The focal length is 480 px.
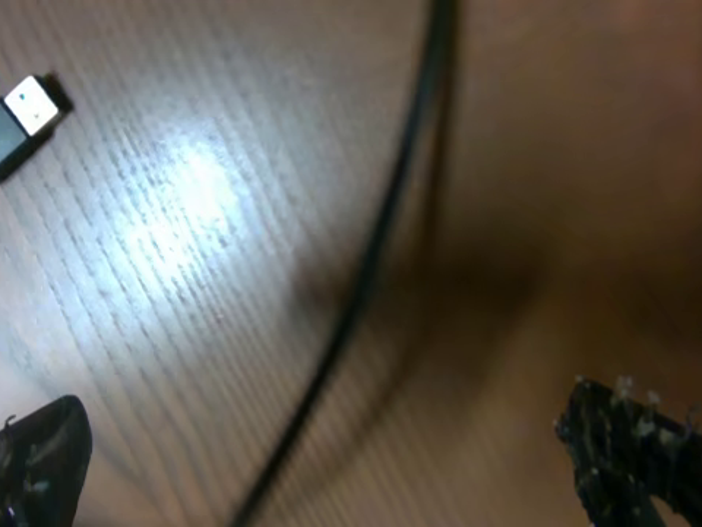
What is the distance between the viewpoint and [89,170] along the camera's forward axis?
0.134 m

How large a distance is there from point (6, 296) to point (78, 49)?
0.088 m

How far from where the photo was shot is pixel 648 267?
11.7 cm

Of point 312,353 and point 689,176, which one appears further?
point 312,353

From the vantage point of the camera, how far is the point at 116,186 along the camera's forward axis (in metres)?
0.134

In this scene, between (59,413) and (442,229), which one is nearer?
(59,413)

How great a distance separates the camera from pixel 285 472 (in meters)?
0.155

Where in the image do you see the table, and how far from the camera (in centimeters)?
(201, 191), 13.0 centimeters

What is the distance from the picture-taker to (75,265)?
0.144 m

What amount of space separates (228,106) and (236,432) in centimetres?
10.2

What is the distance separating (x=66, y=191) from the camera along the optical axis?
0.450 feet

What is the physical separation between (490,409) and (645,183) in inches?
2.71

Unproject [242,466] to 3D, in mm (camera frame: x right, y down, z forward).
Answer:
(-37, 68, 157)

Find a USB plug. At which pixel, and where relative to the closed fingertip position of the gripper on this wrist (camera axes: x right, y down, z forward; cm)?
[3,125], offset (-9.2, -7.4, 3.3)

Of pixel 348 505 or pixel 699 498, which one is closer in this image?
pixel 699 498

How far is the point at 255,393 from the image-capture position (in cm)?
14.7

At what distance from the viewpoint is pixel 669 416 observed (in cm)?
12.8

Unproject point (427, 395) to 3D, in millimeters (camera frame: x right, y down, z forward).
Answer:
(22, 38, 137)

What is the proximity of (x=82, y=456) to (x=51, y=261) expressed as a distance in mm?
78
